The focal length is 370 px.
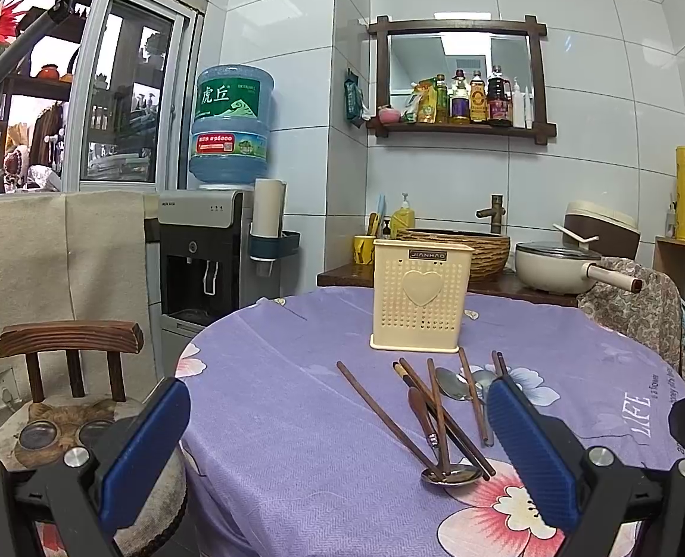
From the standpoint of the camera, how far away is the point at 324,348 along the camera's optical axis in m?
0.527

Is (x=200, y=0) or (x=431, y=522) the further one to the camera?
(x=200, y=0)

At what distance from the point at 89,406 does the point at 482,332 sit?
0.675 metres

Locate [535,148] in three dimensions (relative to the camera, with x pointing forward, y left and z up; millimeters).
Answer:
(1259, -778, 517)

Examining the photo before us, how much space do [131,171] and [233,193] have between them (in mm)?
437

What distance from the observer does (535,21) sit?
1.105 m

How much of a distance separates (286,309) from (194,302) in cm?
56.1

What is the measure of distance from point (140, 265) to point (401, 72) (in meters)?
1.300

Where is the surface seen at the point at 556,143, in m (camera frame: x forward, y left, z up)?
(1.223, -0.863, 0.540)

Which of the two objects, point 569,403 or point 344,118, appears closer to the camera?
point 569,403

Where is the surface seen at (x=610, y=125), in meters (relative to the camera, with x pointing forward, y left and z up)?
(1.115, -1.109, 0.622)

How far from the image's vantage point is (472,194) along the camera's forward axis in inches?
54.46

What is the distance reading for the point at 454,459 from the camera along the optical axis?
0.900 feet

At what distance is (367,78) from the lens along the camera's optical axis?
4.669 ft

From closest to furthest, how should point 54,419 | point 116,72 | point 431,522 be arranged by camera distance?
1. point 431,522
2. point 54,419
3. point 116,72

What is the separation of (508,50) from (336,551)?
1690mm

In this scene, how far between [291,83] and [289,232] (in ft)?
1.757

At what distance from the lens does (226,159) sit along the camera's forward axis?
3.383ft

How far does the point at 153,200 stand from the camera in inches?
42.01

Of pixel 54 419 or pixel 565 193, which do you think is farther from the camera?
pixel 565 193

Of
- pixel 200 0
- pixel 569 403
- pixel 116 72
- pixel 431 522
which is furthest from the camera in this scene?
pixel 200 0

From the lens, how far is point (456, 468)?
25.6 centimetres

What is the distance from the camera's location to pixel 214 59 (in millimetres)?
1218
